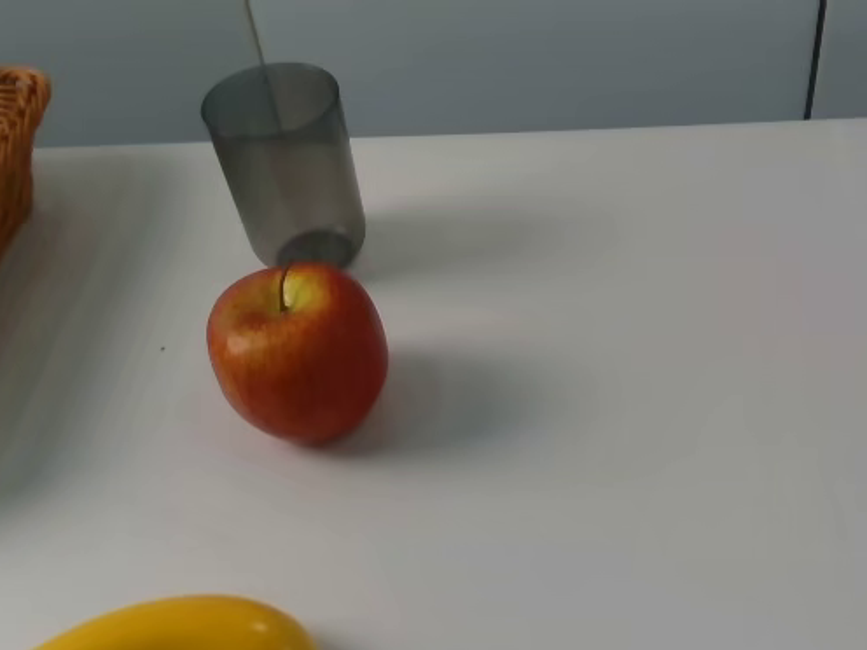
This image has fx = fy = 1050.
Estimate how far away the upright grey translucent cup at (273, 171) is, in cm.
53.3
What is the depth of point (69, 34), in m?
0.86
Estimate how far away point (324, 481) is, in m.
0.48
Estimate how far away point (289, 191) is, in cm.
53.8
